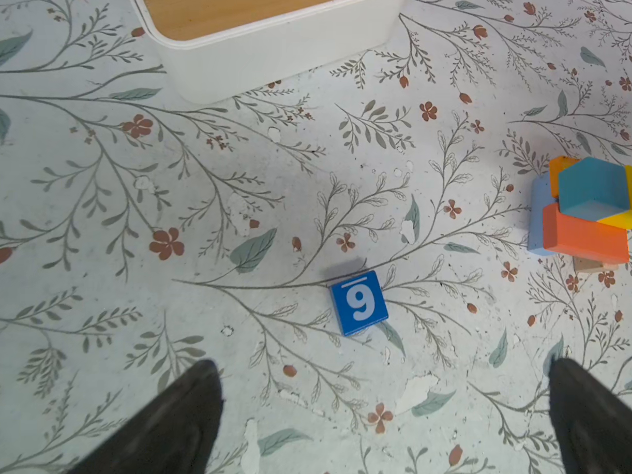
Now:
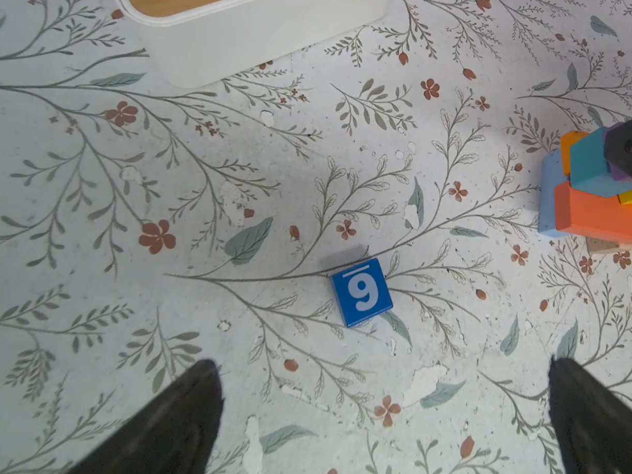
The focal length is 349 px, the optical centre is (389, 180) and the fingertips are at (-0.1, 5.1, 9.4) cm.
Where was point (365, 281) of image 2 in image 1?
[363, 292]
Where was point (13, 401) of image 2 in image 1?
[24, 397]
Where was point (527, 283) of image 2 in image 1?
[516, 299]
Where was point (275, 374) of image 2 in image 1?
[274, 379]
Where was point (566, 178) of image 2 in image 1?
[554, 200]
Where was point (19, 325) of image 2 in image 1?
[33, 325]
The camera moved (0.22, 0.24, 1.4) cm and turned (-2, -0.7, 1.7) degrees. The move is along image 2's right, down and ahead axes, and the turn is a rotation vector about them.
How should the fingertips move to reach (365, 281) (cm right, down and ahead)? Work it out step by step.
In image 1: (363, 292)
Lens distortion: small
Corrected for the turn = (363, 292) rotated by (2, 0.7, -1.7) degrees = (371, 279)
Parallax in x = 371 - 365 = 6 px, too small to triangulate
Depth: about 20.9 cm
Right of the camera: about -1.4 cm
Down from the camera: about 5.7 cm
Offset = (right, down, depth) - fingertips = (-1.4, 5.7, 20.9) - (-0.1, 5.1, 9.4) = (-1.3, 0.6, 11.5) cm
Between the fingers? no
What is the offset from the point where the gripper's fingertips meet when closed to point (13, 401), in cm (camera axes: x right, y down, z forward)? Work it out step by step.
In image 1: (24, 397)
Lens distortion: small
Corrected for the turn = (24, 397) rotated by (2, 0.7, -1.7) degrees = (46, 388)
Parallax in x = 46 - 13 = 33 px
Pixels from centre = 46 - 389 = -343 px
Depth = (focal length * move right - pixels from centre * move ahead) / parallax = (349 * 0.22 - (-343) * 1.4) / 33 = (76.78 - (-480.2)) / 33 = 556.98 / 33 = 16.9 cm
Right of the camera: about -18.3 cm
Down from the camera: about 10.1 cm
Offset = (right, down, depth) - fingertips = (-18.3, 10.1, 16.9) - (-0.1, 5.1, 9.4) = (-18.2, 5.0, 7.5) cm
Between the fingers? no
